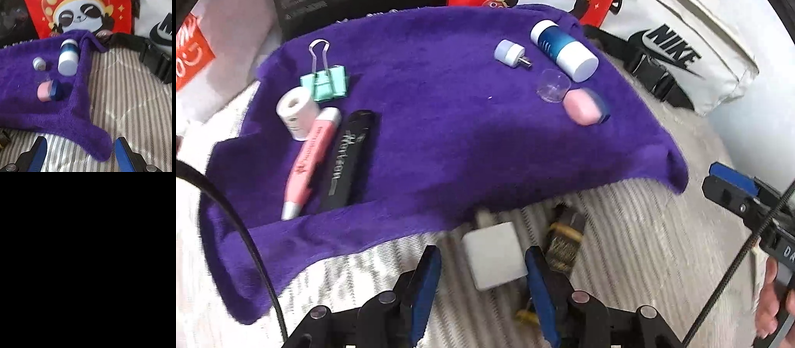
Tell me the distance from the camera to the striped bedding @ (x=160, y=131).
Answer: roughly 162 mm
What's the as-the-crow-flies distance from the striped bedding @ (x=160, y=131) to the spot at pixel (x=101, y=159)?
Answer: roughly 85 mm
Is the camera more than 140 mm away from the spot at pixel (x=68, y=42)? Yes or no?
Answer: yes
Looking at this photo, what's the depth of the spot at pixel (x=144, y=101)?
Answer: roughly 200 mm
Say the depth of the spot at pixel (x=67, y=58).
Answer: roughly 233 mm
